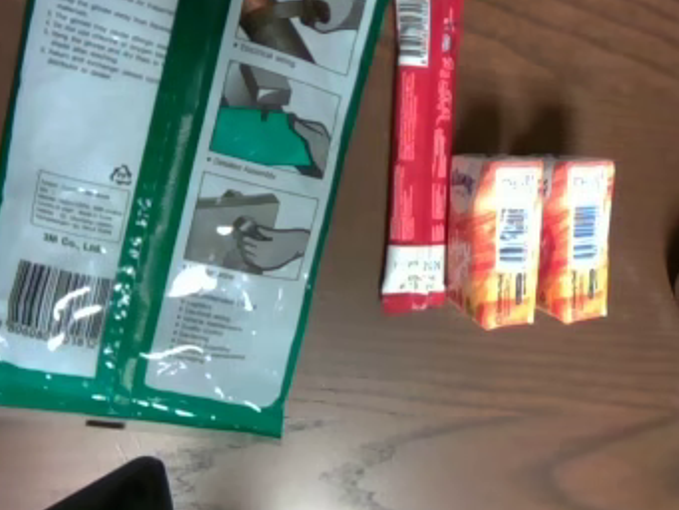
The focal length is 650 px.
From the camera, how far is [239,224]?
290 millimetres

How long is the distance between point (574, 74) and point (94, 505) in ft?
1.000

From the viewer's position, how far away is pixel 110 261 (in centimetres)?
28.5

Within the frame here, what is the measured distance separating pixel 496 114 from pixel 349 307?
0.395ft

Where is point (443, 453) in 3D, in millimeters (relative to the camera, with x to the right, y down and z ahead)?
(57, 108, 346)

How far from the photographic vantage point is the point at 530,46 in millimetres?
312

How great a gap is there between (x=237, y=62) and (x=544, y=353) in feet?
0.705

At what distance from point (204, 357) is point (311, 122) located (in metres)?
0.115

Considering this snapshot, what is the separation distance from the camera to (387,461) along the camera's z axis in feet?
1.121

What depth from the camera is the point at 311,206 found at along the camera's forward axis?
296 mm

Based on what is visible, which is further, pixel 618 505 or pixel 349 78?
pixel 618 505

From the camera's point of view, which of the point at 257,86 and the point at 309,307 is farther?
the point at 309,307

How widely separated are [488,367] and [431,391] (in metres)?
0.034

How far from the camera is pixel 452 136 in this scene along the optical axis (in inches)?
12.19

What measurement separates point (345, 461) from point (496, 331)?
10.4cm

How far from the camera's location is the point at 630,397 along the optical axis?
359 mm

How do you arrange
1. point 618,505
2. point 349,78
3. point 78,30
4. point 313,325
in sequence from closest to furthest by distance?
point 78,30
point 349,78
point 313,325
point 618,505

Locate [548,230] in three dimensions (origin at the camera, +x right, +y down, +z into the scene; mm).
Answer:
(93, -11, 278)

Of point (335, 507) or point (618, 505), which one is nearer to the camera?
point (335, 507)

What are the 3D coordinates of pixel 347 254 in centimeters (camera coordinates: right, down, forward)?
(0.5, 0.0, 31.7)

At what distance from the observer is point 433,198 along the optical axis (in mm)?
307

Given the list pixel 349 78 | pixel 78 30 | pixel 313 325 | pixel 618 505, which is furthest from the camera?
pixel 618 505

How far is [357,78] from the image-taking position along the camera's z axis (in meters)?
0.295
